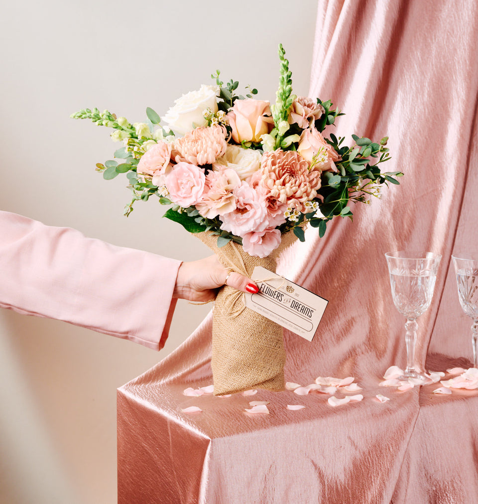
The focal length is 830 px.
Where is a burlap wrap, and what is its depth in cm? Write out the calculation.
Position in the image: (244, 328)
Endpoints: (238, 245), (249, 388)
Apparent span = √((249 − 238)² + (388 − 245)²) = 143 px
Physical span ≈ 20.6 cm
Distance from the camera = focal length × physical span ÷ apparent span = 830 × 20.6 ÷ 143 = 119.6 cm
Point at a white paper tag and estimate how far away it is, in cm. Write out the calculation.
Position in the image: (286, 303)
Endpoints: (251, 277), (318, 323)
Apparent span = √((318 − 251)² + (323 − 277)²) = 81 px
Physical span ≈ 11.3 cm
Distance from the camera = focal length × physical span ÷ apparent span = 830 × 11.3 ÷ 81 = 115.8 cm
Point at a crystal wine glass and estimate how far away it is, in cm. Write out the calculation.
Position in the image: (412, 294)
Endpoints: (411, 377), (413, 253)
Apparent span = √((413 − 411)² + (377 − 253)²) = 124 px
Physical span ≈ 19.3 cm
Distance from the camera = focal length × physical span ÷ apparent span = 830 × 19.3 ÷ 124 = 129.2 cm
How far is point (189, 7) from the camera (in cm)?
159.9
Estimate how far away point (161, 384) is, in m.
1.350
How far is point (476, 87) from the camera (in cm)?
145.2
